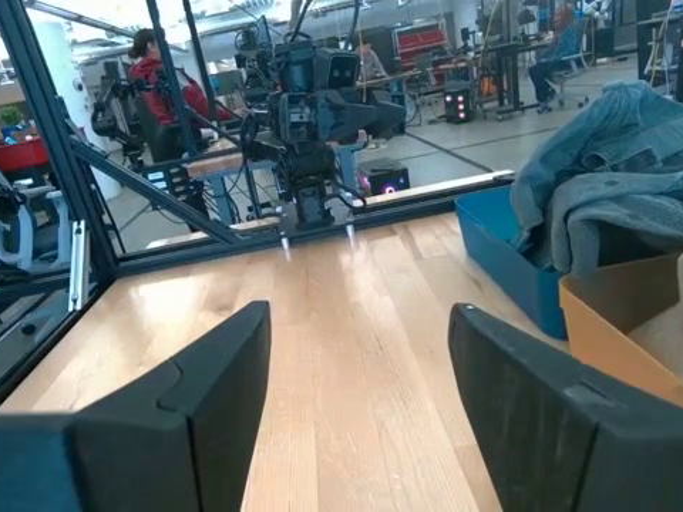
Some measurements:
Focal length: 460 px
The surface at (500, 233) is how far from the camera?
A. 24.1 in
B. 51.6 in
A
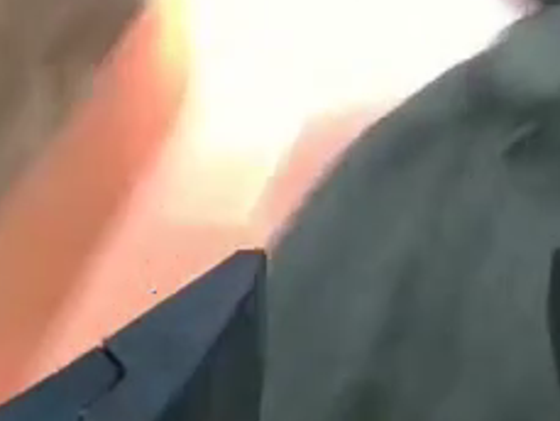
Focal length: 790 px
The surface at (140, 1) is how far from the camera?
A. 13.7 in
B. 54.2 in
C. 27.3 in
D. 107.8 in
A
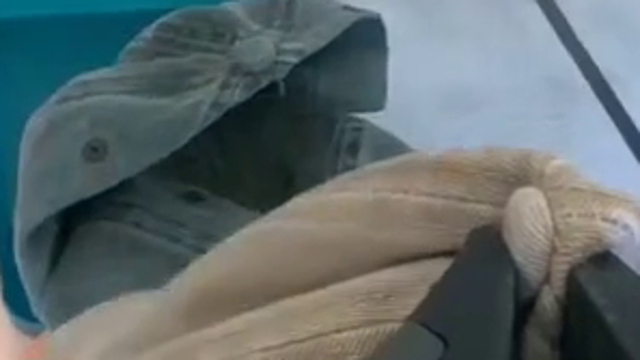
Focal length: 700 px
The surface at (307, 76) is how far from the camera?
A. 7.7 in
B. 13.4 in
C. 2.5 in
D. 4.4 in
B
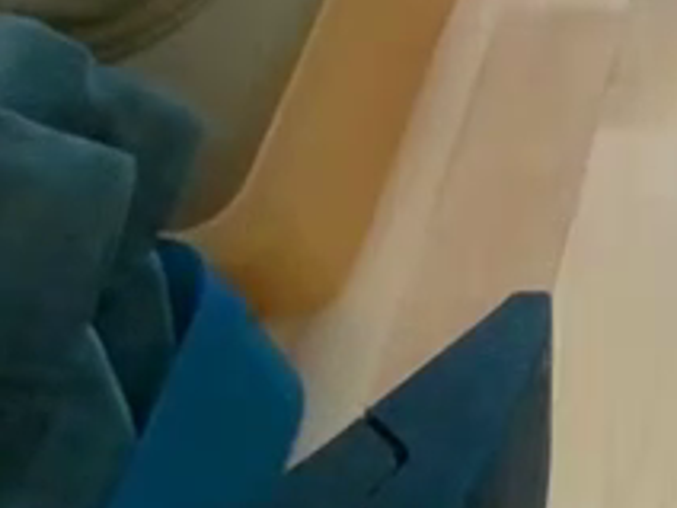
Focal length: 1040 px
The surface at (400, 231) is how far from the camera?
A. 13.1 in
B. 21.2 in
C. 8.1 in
A
